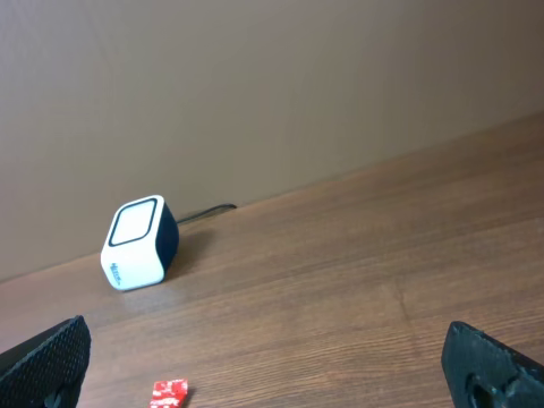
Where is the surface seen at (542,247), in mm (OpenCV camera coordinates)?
(243, 39, 331)

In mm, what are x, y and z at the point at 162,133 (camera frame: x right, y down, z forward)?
(-176, -114, 586)

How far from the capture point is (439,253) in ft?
1.219

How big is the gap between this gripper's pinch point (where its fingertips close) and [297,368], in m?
0.239

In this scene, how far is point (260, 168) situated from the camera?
614 millimetres

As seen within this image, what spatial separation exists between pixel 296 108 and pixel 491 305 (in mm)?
381

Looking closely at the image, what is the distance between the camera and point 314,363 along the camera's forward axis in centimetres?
30.8

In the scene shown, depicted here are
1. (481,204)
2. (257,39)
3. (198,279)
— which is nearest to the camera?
(481,204)

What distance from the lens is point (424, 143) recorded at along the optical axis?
1.946ft

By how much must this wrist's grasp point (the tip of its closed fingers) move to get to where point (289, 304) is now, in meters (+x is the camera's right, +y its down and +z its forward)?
(0.020, 0.069, 0.286)

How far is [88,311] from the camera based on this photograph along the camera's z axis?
1.673 ft

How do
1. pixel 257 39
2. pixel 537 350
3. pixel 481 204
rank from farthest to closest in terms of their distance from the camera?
1. pixel 257 39
2. pixel 481 204
3. pixel 537 350

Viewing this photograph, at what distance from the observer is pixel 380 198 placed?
50.2 cm

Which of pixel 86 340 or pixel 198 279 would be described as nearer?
pixel 86 340

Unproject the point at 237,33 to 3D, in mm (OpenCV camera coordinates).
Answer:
(-49, -242, 518)

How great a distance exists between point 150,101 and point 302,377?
452 millimetres

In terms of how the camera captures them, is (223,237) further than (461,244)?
Yes

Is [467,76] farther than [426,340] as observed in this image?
Yes

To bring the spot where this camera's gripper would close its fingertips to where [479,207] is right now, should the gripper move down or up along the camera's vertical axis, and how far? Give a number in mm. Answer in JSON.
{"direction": "up", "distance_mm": 30}

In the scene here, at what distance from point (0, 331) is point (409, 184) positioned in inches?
25.23

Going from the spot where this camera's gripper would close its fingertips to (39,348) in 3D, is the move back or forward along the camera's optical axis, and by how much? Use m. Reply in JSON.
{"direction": "back", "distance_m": 0.021}

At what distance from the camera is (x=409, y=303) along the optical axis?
0.329m

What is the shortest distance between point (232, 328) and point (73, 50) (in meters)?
0.458

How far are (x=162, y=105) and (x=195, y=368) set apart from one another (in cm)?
39.0

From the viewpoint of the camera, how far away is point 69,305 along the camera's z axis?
543 millimetres

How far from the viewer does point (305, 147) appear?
0.597 meters

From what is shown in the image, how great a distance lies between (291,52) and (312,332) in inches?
15.28
